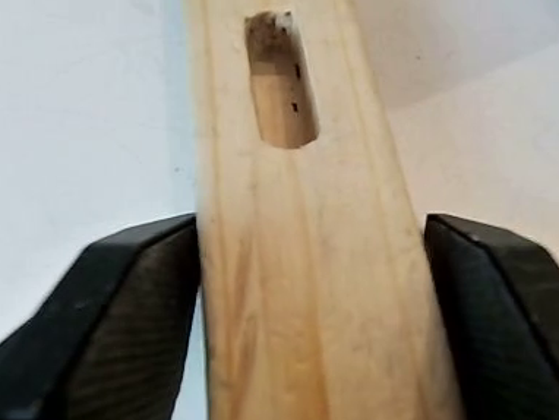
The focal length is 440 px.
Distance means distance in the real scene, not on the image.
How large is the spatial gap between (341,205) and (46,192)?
0.074 metres

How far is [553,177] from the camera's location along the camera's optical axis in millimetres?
103

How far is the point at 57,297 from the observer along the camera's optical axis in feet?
0.212

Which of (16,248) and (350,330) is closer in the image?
(350,330)

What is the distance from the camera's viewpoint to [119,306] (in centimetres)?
6.5

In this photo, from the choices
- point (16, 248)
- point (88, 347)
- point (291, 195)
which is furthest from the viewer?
point (16, 248)

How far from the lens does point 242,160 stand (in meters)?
0.084

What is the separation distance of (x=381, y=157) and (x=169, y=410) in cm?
5.9

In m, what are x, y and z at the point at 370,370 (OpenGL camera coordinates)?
(0.014, -0.025, -0.068)

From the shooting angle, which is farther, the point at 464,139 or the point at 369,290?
the point at 464,139

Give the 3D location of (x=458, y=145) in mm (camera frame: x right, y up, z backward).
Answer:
(45, 16, -108)

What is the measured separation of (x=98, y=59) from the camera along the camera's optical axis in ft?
0.405

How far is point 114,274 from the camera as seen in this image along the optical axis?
6.7 cm

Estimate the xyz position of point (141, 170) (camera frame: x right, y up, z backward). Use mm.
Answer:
(-34, 10, -112)

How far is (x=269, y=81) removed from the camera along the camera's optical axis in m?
0.095

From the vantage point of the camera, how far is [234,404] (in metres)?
0.068

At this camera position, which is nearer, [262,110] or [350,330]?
[350,330]

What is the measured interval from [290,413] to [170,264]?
0.032 metres

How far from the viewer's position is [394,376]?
0.068 meters

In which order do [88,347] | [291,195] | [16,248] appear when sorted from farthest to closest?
[16,248] > [291,195] > [88,347]

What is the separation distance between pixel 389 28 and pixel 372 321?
90 millimetres

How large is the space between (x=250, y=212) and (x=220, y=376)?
2.7 cm
